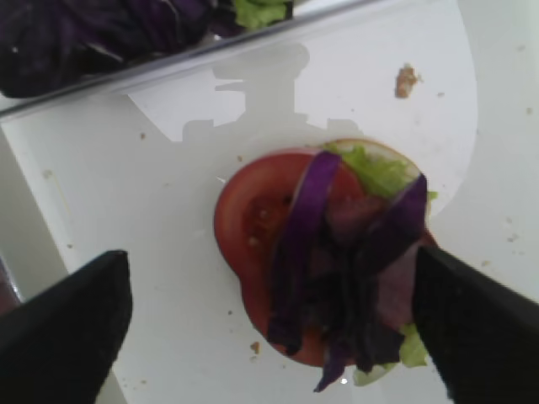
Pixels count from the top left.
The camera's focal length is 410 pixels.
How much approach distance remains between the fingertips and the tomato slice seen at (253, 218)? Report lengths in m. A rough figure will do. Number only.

0.04

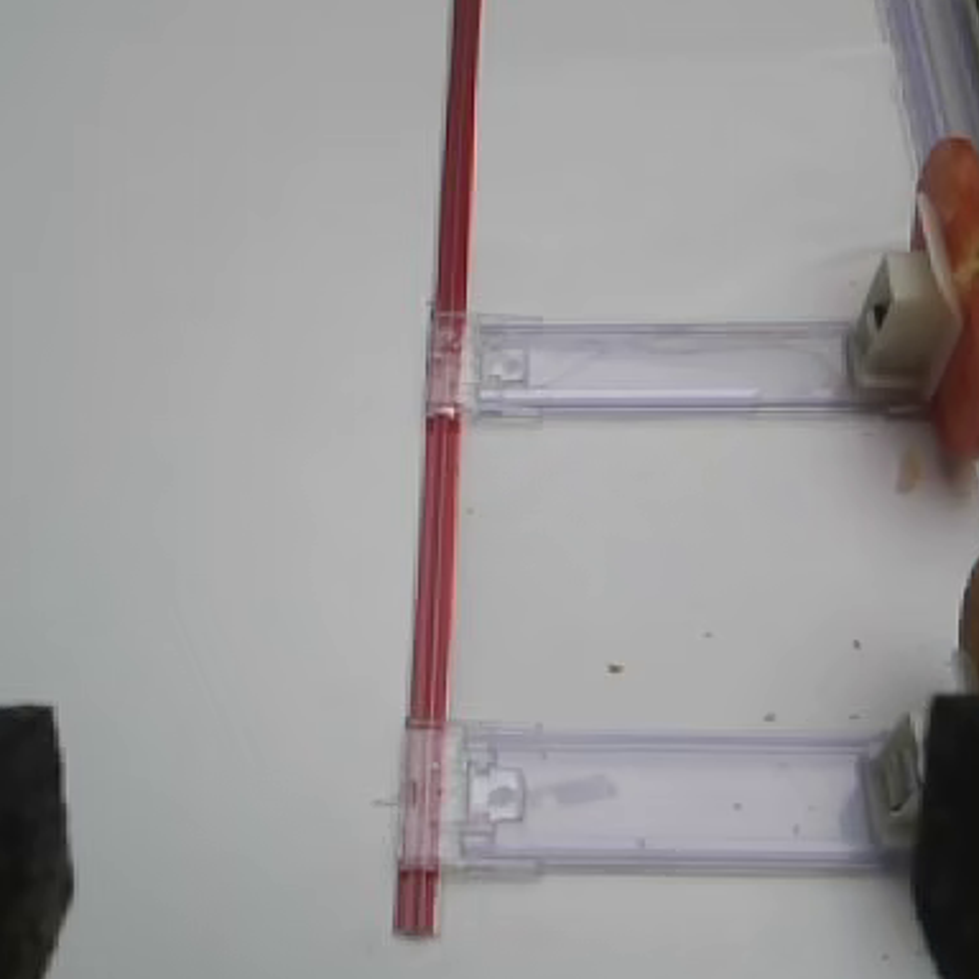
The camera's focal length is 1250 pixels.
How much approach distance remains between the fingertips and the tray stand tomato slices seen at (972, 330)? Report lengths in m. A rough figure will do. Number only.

0.22

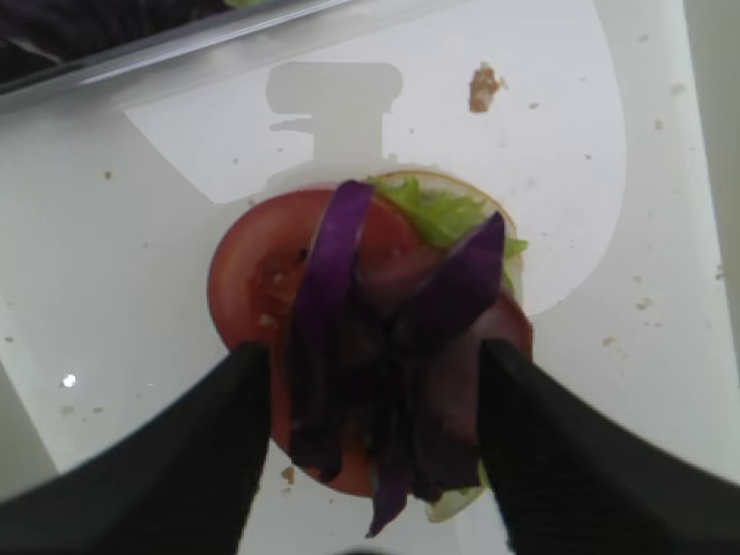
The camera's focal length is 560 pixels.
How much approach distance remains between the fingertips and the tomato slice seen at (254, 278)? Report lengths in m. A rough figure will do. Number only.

0.04

